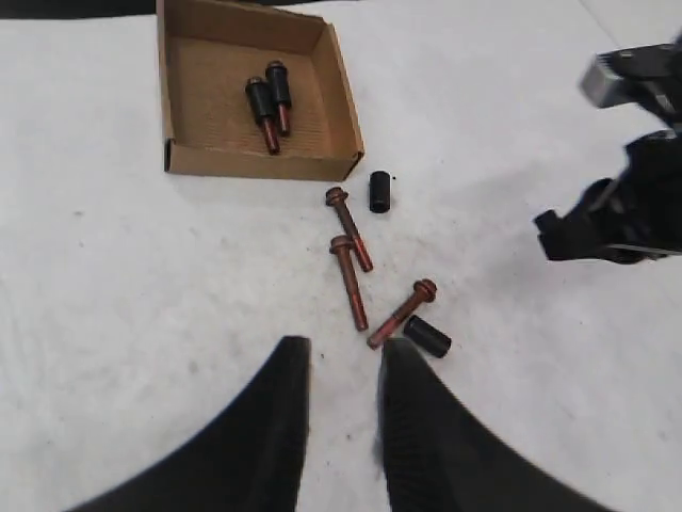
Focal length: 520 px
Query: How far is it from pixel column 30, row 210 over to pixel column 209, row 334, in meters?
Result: Around 0.145 meters.
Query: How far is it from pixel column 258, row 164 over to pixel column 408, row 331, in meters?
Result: Around 0.171 meters.
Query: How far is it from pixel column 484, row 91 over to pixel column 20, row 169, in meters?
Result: Around 0.453 meters.
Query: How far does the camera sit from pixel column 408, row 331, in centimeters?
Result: Around 38.9 centimeters.
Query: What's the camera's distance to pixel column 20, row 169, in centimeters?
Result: Around 36.6 centimeters.
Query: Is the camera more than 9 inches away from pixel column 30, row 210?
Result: Yes.
